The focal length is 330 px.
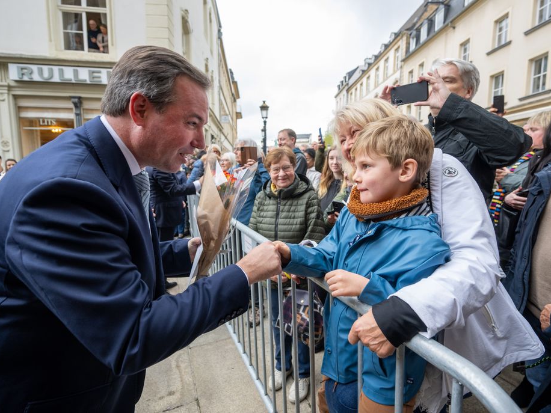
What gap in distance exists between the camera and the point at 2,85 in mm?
10503

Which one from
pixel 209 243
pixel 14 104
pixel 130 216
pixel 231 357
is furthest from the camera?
pixel 14 104

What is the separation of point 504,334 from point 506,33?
65.9 ft

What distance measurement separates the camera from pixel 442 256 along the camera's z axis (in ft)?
3.64

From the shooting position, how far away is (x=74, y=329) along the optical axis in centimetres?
91

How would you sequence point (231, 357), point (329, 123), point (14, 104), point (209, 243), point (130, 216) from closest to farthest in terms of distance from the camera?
point (130, 216)
point (209, 243)
point (329, 123)
point (231, 357)
point (14, 104)

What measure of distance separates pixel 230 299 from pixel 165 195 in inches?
154

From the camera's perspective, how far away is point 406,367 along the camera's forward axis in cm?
118

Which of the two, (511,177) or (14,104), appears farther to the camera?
(14,104)

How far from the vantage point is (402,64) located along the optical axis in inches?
1111

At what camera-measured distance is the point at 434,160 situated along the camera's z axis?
1.33 metres

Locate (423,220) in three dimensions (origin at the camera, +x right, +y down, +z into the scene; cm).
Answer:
(54, 5, 119)

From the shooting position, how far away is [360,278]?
3.75 ft

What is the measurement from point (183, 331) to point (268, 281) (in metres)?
1.05

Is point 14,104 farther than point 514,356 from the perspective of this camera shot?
Yes

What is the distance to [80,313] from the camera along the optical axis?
35.5 inches

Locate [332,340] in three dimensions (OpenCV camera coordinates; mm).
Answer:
(244, 573, 1395)

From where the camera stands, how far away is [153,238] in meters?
1.43

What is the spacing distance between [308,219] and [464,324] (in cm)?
190

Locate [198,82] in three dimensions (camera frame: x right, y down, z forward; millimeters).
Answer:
(-319, -516, 1354)

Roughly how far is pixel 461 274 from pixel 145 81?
4.21 ft

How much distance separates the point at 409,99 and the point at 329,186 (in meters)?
1.84

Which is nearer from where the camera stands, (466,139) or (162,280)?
(162,280)
